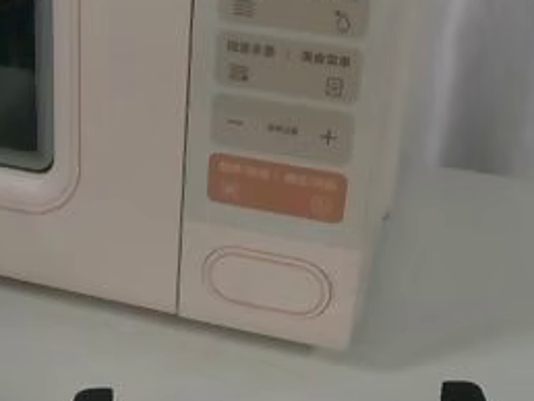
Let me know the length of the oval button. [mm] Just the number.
56
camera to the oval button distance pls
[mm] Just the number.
355
